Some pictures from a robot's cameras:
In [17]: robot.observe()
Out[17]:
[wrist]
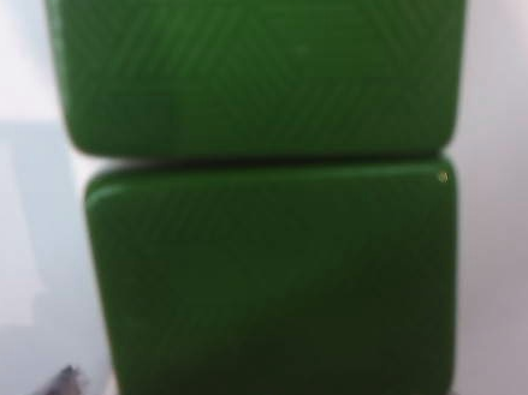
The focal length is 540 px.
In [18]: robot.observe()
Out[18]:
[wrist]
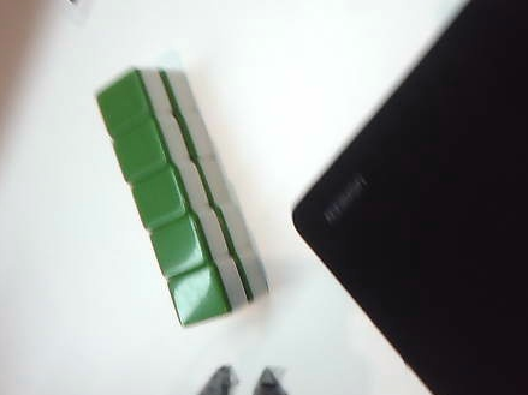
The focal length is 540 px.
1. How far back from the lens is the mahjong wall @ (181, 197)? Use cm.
34.3 cm
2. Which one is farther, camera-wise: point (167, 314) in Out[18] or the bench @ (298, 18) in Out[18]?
point (167, 314) in Out[18]
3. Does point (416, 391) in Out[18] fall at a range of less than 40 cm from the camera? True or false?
true
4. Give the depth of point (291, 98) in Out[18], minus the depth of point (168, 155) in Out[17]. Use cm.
27.6 cm
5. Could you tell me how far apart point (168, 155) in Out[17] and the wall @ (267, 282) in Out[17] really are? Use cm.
1.9 cm
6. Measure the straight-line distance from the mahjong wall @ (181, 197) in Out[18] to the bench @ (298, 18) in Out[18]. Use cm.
13.2 cm
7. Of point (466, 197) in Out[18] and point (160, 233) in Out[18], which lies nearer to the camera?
point (466, 197) in Out[18]
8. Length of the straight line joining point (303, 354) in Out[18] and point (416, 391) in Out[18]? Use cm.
7.7 cm
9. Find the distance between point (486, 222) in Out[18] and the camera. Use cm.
27.8 cm
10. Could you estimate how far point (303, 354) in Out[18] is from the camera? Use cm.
36.2 cm
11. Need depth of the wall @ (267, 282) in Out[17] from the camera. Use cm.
6.7 cm
